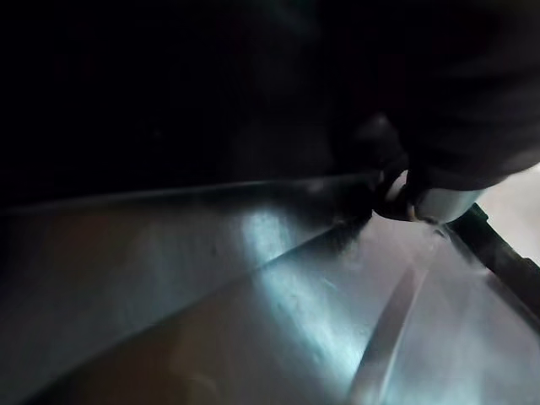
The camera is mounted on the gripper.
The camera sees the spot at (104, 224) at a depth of 3 inches.
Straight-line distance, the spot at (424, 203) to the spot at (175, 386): 4 inches.
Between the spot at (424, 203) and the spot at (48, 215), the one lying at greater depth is the spot at (424, 203).
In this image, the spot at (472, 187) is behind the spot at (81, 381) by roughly 1 inch.
